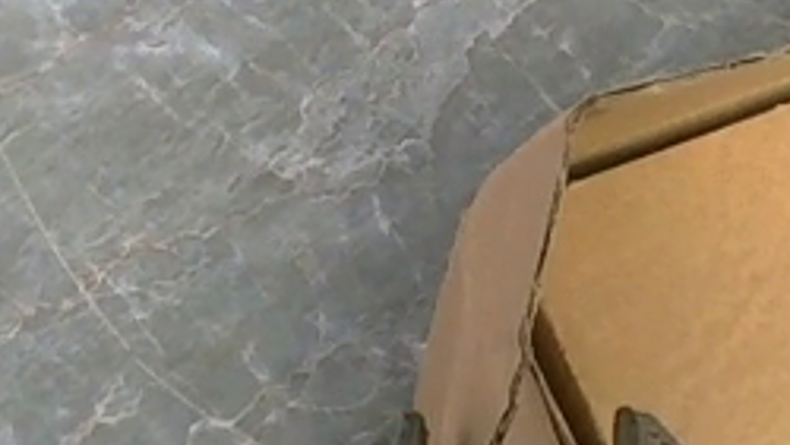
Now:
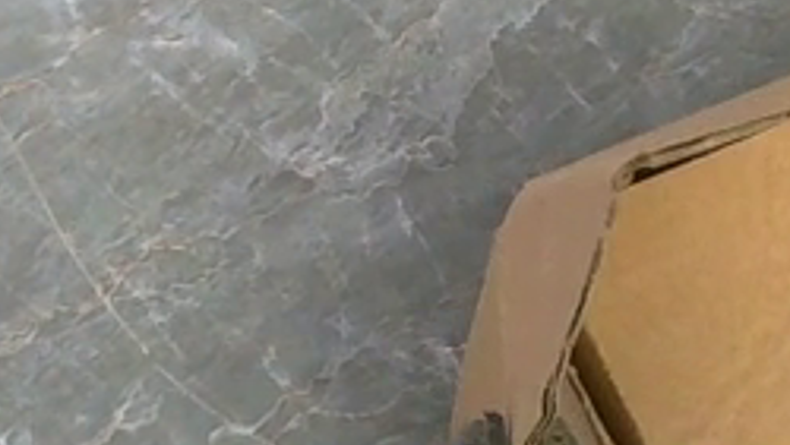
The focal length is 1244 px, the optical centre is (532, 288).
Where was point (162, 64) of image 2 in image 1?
[146, 69]
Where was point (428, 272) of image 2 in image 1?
[404, 271]
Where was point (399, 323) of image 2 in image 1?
[376, 320]
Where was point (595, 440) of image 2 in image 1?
moved
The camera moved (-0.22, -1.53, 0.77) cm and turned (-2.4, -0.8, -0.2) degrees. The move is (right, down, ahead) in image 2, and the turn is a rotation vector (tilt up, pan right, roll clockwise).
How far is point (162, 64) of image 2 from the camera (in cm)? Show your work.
In image 1: (146, 69)
Lens distortion: small
Corrected for the turn = (146, 69) rotated by (2.4, 0.8, 0.2) degrees = (163, 15)
Disparity in y = 15 − 64 = -49 px
Pixels from centre = 15 − 288 = -273 px
Depth = (focal length × move down − pixels from centre × move ahead) ÷ disparity = (1244 × (-1.53) − (-273) × 0.77) ÷ (-49) = (-1903.32 − (-210.21)) ÷ (-49) = -1693.11 ÷ (-49) = 34.6 cm
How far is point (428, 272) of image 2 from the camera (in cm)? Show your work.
In image 1: (404, 271)
Lens distortion: small
Corrected for the turn = (404, 271) rotated by (2.4, 0.8, 0.2) degrees = (422, 218)
Disparity in y = 218 − 272 = -54 px
Pixels from centre = 218 − 288 = -70 px
Depth = (focal length × move down − pixels from centre × move ahead) ÷ disparity = (1244 × (-1.53) − (-70) × 0.77) ÷ (-54) = (-1903.32 − (-53.9)) ÷ (-54) = -1849.42 ÷ (-54) = 34.2 cm
